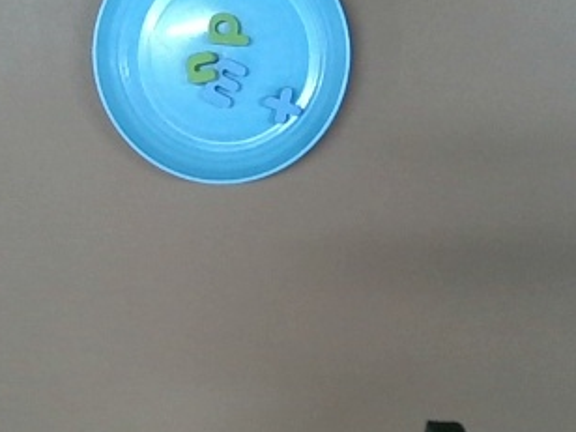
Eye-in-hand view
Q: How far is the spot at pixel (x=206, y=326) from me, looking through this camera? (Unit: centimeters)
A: 62.9 centimeters
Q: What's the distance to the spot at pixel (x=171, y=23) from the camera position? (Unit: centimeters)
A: 56.4 centimeters
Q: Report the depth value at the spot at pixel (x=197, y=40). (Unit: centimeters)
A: 56.8 centimeters
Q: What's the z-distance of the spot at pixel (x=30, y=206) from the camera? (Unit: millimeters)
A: 604 millimeters
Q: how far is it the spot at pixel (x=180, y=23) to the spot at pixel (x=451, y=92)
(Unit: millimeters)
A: 224 millimeters
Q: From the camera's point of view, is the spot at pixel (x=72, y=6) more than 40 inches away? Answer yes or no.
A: No
